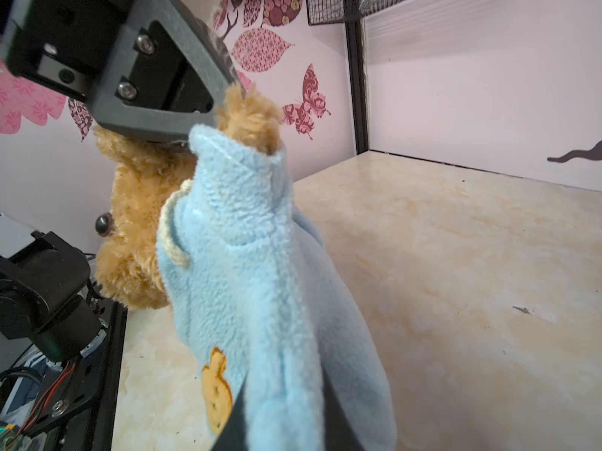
[request] Is the surface at (x=228, y=419) nearer the camera than the surface at (x=441, y=277), or is it the reverse? Format: JSON
[reply] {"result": "surface at (x=228, y=419)"}
[request] From where this photo was taken, how far away is the surface at (x=319, y=105)? Measure in cm. Format: JSON
[reply] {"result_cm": 74.6}
[request] Which is the more distant of the surface at (x=450, y=119) and the surface at (x=393, y=264)? Format: JSON
[reply] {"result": "surface at (x=450, y=119)"}
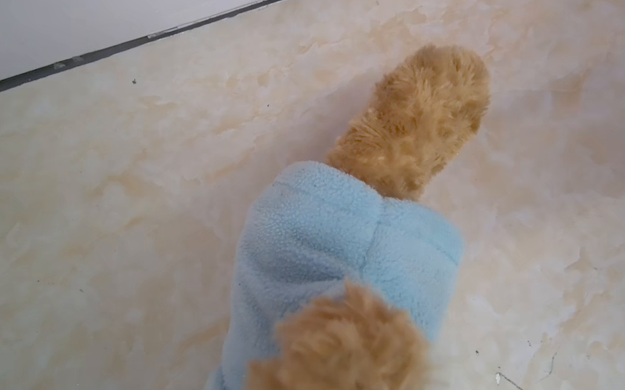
[request] From where this photo was taken, how far away is the surface at (x=481, y=20)? Measure in cm. Format: JSON
[reply] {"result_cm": 35.6}
[request] Which is the more distant of the surface at (x=292, y=236) and the surface at (x=86, y=119)? Format: JSON
[reply] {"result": "surface at (x=86, y=119)"}
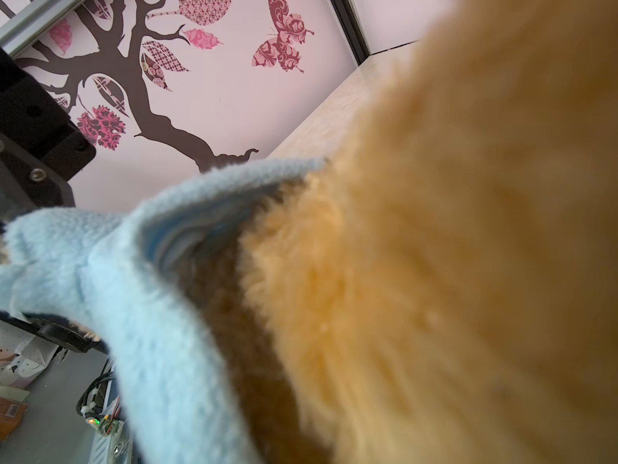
[request] From where this photo was taken, how far away is the surface at (x=55, y=366)? Measure in cm. Format: JSON
[reply] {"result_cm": 55.9}
[request] Which is the more distant of the surface at (x=64, y=397) and the surface at (x=339, y=91)? Format: JSON
[reply] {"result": "surface at (x=339, y=91)"}
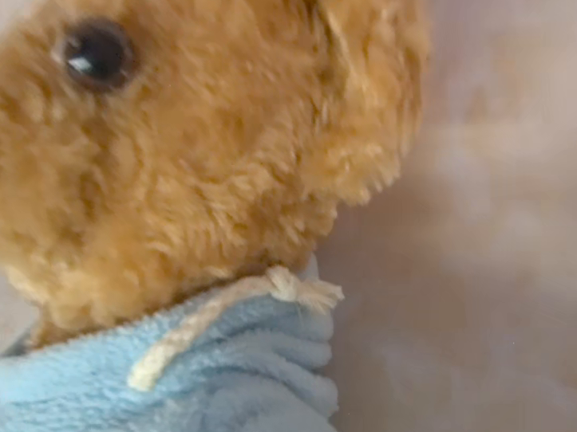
[request] From where this photo was taken, how far away is the surface at (x=416, y=258)? Measure in cm. Format: JSON
[reply] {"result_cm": 17.9}
